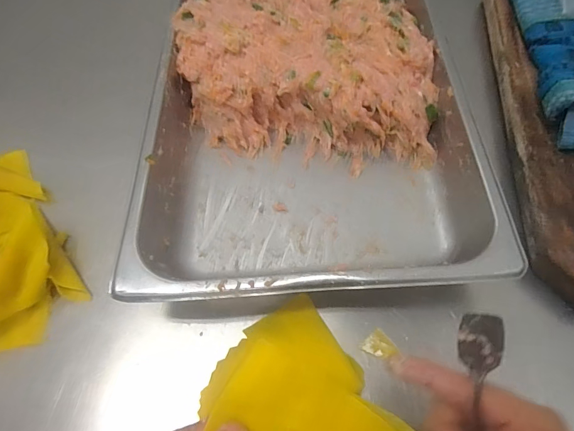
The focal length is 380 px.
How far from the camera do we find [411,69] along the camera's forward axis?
0.402 meters

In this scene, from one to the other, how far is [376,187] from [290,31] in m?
0.200

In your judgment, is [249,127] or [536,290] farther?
[249,127]

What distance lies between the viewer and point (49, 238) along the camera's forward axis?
377 millimetres

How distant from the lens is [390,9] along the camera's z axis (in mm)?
454

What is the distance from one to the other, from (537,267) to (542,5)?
0.323m

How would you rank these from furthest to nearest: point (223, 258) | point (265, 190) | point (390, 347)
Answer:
point (265, 190) > point (223, 258) > point (390, 347)

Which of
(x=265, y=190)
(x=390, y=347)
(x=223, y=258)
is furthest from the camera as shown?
(x=265, y=190)

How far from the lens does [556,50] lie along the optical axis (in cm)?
39.1

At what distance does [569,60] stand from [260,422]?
444 millimetres

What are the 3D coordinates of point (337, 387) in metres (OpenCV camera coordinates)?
(0.026, 0.087, 0.189)

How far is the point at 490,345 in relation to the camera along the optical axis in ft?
0.507

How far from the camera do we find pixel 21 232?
35.3 cm

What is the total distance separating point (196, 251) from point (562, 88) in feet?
1.267

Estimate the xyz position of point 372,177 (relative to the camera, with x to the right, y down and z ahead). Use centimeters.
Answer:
(9.4, -4.1, 40.4)

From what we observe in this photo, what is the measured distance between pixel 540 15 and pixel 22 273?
60.3 centimetres

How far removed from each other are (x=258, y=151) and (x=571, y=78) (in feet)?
1.065

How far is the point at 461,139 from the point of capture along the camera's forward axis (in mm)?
354

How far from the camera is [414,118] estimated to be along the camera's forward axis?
0.380 meters

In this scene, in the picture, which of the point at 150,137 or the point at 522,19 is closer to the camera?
the point at 150,137

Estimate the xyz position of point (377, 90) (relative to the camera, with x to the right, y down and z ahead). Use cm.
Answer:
(9.3, -12.6, 37.9)

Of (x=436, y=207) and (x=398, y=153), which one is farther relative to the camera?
(x=398, y=153)

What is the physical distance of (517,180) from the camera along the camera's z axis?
1.230 feet
